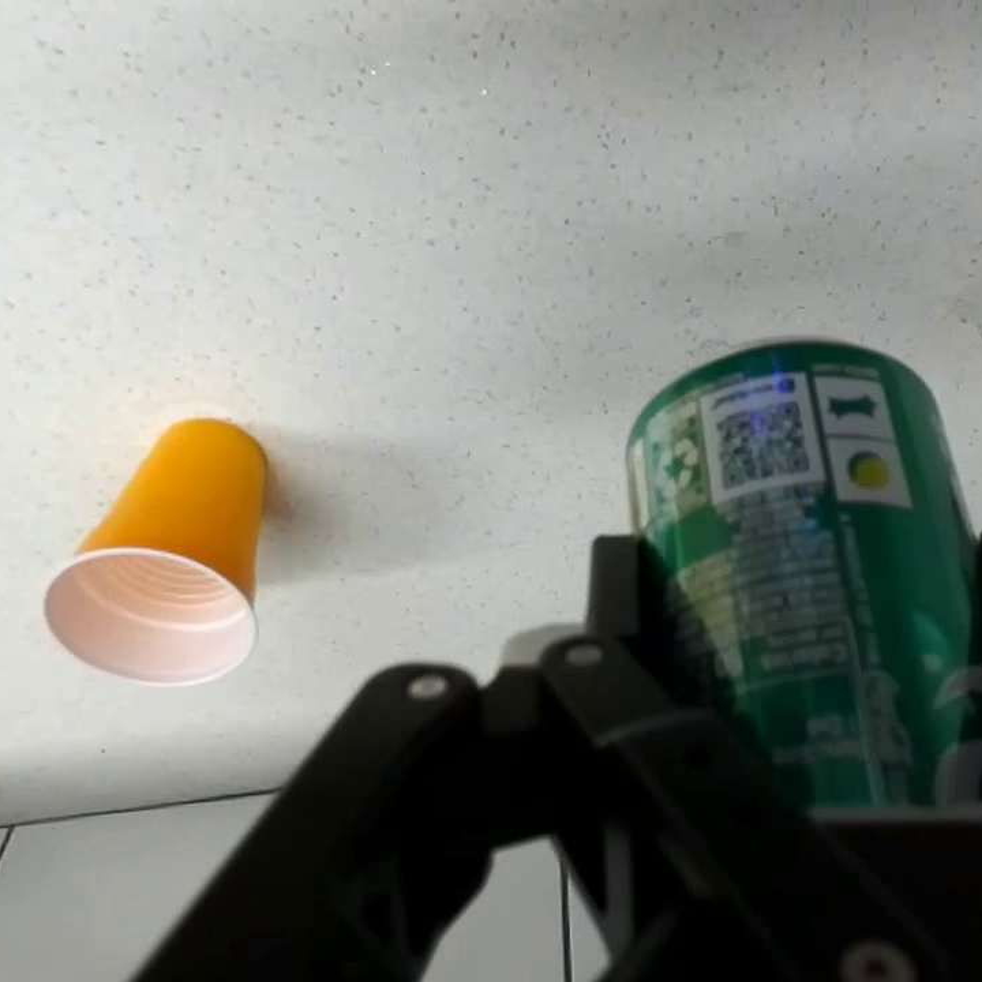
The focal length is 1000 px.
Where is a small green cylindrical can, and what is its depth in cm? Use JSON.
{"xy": [798, 506], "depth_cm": 14.5}
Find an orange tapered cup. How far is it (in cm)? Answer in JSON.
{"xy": [149, 604], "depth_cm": 49.4}
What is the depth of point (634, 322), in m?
0.508
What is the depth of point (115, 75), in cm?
41.3
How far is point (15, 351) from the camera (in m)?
0.491
